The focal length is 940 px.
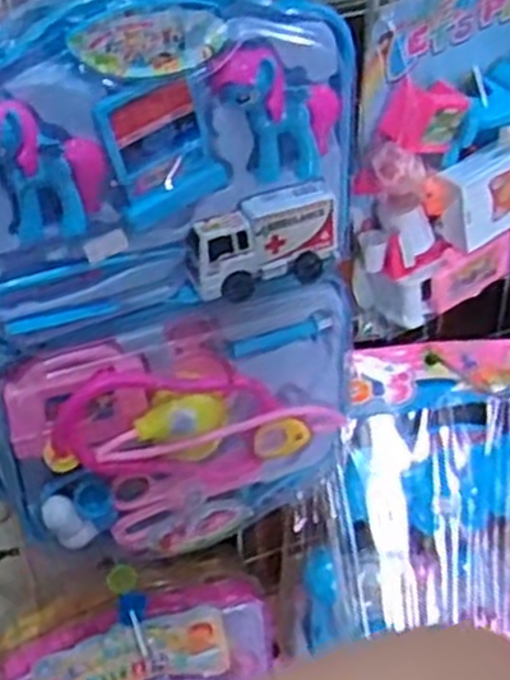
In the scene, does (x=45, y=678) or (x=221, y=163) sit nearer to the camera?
(x=221, y=163)

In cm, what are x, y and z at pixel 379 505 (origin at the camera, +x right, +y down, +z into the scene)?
(9.6, 12.9, 77.6)

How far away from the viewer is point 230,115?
474mm

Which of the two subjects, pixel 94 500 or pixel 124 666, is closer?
pixel 94 500

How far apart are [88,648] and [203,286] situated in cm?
31.1

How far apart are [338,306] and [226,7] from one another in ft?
0.67

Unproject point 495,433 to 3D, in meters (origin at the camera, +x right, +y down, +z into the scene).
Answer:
(0.177, 0.067, 0.733)

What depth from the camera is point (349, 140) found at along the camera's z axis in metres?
0.52

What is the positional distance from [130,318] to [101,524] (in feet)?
0.45

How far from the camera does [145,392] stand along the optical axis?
553 millimetres

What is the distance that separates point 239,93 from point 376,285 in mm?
179

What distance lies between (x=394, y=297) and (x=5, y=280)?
0.792 feet

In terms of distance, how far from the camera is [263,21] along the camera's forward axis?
0.45m

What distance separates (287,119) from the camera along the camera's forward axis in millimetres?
478

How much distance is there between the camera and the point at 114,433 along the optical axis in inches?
21.66

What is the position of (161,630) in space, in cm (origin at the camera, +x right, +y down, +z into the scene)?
(-6.8, 20.6, 69.6)

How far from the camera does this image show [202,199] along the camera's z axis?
494mm

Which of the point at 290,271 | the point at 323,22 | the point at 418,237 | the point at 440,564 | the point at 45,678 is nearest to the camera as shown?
the point at 323,22

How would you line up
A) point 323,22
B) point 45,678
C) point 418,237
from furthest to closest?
point 45,678
point 418,237
point 323,22

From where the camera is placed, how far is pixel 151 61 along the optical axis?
430 millimetres

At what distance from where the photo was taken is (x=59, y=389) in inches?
20.35

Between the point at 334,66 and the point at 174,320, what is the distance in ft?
0.55
